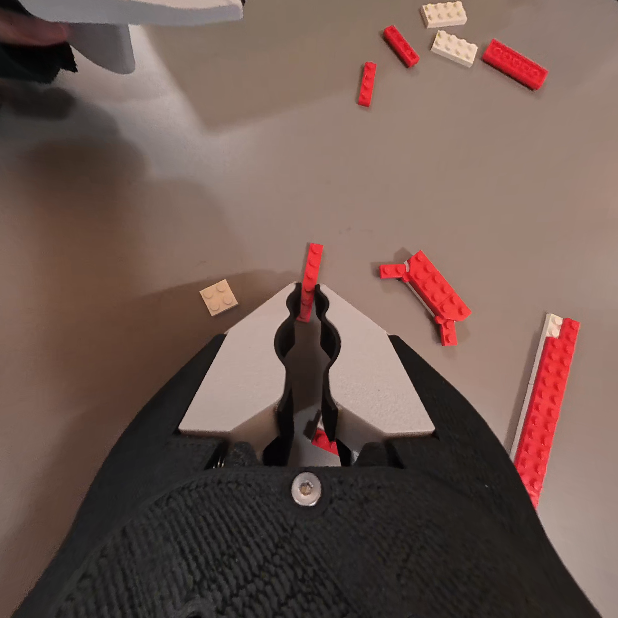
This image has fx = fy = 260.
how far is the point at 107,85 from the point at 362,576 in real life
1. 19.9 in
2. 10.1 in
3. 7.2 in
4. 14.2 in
2
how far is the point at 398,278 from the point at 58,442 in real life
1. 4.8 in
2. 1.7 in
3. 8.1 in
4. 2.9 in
3
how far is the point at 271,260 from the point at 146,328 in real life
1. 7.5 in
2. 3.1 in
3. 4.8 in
2
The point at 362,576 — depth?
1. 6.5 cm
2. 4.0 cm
2
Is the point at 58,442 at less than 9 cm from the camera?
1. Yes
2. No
2
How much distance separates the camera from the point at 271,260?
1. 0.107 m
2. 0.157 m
2
